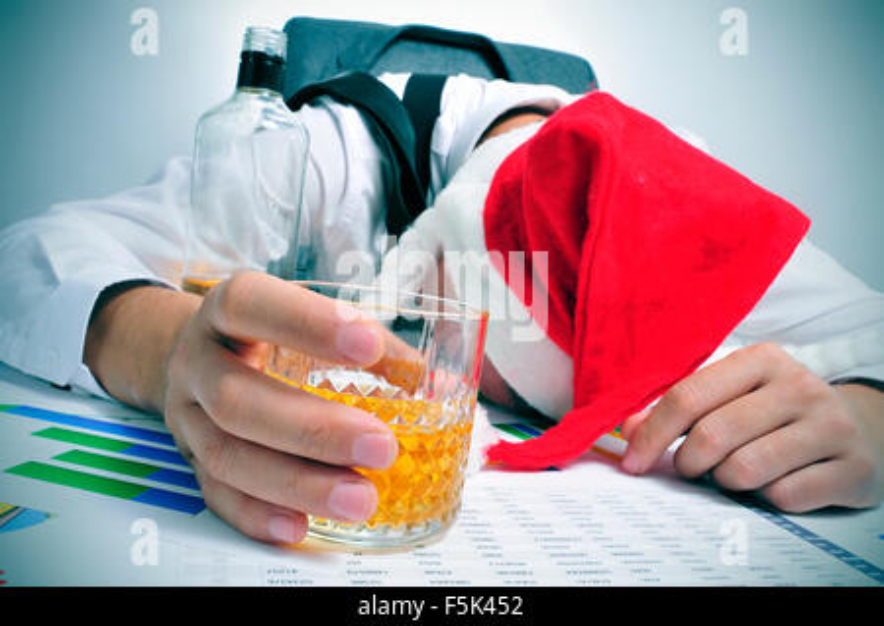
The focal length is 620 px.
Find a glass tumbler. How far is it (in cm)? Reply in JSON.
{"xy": [403, 403], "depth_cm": 23.2}
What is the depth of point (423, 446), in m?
0.228
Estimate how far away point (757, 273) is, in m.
0.319
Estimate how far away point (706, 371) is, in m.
0.333
